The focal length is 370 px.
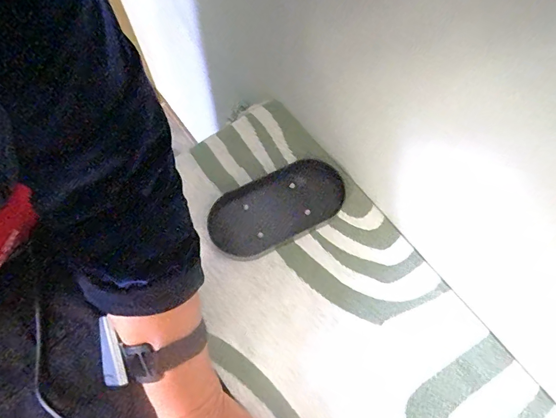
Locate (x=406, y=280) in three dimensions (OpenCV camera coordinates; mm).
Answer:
(146, 81, 424)

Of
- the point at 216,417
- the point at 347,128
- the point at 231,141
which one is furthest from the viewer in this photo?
the point at 231,141

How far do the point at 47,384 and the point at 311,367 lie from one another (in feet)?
0.882

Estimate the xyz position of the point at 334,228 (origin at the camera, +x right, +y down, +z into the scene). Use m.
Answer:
(0.067, 0.023, 0.448)

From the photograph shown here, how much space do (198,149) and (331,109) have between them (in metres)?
0.177

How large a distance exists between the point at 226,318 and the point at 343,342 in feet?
0.424

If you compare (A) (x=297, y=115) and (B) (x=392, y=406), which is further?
(A) (x=297, y=115)

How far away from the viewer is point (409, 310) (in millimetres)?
410

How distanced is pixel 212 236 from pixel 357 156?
0.649 ft

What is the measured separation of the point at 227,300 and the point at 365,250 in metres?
0.168

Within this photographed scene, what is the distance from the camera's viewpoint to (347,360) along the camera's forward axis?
1.300 ft

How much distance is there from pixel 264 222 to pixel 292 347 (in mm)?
143

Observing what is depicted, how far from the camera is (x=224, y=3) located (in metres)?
0.499

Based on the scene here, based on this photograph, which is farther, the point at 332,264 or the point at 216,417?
the point at 332,264

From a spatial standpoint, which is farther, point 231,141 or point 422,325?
point 231,141

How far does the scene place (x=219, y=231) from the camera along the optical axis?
438 mm

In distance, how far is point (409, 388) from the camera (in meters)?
0.385

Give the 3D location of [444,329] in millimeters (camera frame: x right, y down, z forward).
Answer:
(179, 129, 401)

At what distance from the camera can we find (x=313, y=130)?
491mm

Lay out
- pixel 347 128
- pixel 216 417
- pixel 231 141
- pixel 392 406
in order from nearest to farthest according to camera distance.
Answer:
pixel 216 417, pixel 392 406, pixel 347 128, pixel 231 141

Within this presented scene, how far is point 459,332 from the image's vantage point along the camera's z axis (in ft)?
1.312

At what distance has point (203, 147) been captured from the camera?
1.590 feet

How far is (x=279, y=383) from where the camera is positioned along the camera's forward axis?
38.7cm
